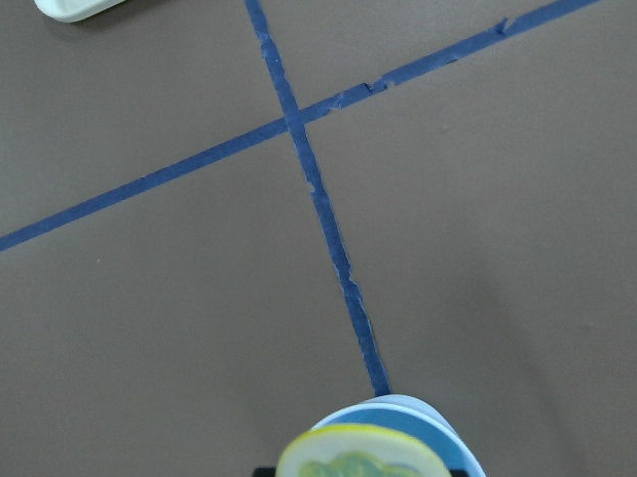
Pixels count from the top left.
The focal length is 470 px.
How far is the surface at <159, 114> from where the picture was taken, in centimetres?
31.2 cm
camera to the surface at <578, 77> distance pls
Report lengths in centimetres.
25.3 cm
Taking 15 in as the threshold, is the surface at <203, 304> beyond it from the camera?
no
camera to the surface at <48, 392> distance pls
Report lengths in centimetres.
30.3 cm
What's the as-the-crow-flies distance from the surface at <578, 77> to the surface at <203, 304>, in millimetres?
246 mm
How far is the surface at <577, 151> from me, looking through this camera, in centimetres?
24.8 cm
